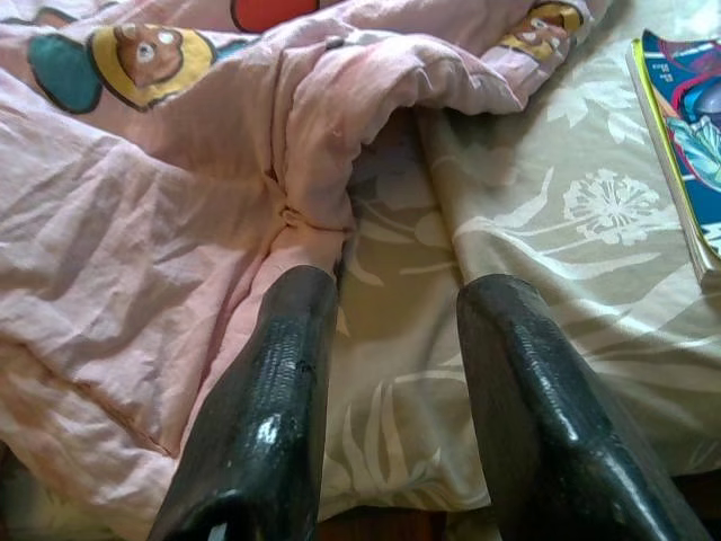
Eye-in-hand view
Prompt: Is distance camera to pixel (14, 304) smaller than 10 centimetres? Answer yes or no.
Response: No.

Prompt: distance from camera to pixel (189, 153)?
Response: 26.2 centimetres.

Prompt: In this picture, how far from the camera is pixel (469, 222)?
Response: 27.0 centimetres.

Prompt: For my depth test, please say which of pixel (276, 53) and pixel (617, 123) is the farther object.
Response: Pixel (617, 123).

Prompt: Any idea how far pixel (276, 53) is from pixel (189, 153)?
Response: 7.6 centimetres.

